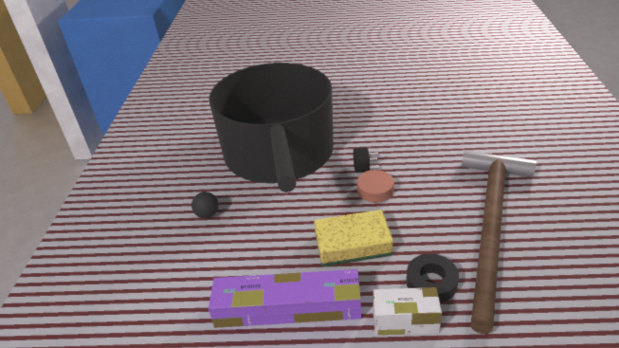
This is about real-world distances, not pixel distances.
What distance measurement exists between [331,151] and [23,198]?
1478 mm

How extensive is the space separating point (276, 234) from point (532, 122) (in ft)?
1.685

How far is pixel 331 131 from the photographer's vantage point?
855 mm

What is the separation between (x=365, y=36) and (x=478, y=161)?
1.821ft

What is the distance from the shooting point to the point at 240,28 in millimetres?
1327

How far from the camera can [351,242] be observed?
679 millimetres

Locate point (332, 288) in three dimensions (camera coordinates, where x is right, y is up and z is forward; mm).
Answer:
(27, -136, 610)

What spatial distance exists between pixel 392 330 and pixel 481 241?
0.600 feet

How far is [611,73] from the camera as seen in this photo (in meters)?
2.278

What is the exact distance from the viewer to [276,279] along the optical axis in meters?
0.628

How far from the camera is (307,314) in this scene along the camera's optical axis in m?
0.613

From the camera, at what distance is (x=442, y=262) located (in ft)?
2.146

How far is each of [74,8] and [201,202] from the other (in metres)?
1.279

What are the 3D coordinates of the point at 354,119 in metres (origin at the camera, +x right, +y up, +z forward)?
(0.084, 0.102, 0.959)

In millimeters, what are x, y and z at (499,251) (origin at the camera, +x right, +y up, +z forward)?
(250, -102, 666)

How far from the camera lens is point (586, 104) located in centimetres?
94.3

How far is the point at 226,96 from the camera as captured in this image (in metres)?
0.894
